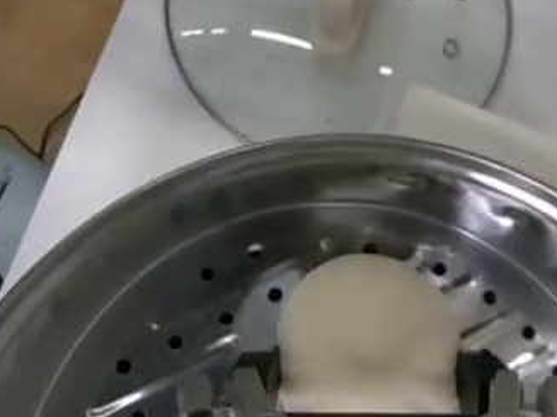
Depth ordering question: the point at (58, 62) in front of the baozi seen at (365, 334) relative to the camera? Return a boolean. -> False
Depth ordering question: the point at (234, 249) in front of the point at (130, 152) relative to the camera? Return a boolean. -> True
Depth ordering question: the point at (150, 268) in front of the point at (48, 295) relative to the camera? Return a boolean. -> False
